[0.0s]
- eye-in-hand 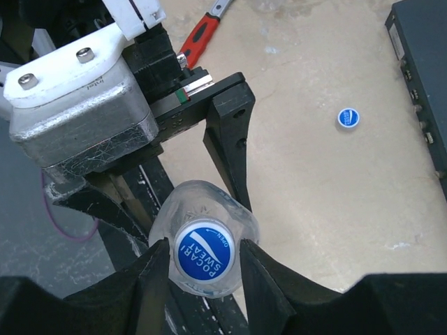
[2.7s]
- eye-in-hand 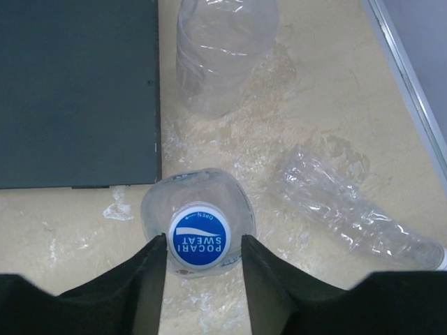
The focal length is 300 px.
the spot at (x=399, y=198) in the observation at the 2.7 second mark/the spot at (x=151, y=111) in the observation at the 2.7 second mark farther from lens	the spot at (x=399, y=198) in the observation at the 2.7 second mark
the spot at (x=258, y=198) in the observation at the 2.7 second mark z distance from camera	342 mm
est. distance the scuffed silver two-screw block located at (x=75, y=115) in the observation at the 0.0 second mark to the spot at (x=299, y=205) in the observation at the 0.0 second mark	395 mm
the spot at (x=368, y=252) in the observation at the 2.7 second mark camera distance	338 mm
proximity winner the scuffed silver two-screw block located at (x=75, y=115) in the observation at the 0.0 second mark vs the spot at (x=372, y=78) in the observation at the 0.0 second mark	the scuffed silver two-screw block located at (x=75, y=115) in the observation at the 0.0 second mark
